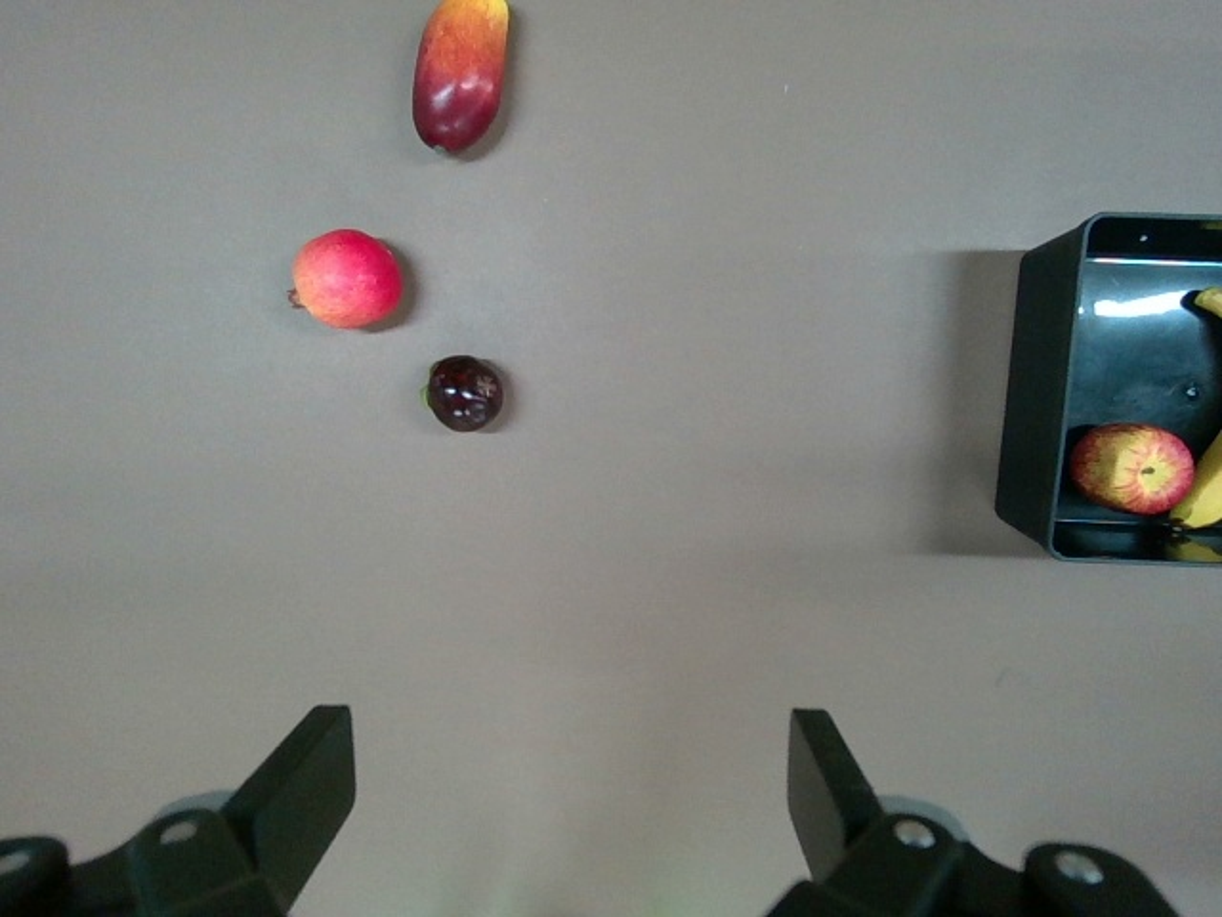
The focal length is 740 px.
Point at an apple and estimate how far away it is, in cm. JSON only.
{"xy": [1127, 467], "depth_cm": 55.0}
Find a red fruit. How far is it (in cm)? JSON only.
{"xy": [346, 276], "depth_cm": 55.5}
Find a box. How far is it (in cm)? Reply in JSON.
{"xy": [1114, 344], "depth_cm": 60.3}
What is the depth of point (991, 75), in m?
0.58
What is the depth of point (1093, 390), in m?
0.61
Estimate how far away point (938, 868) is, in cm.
9.7
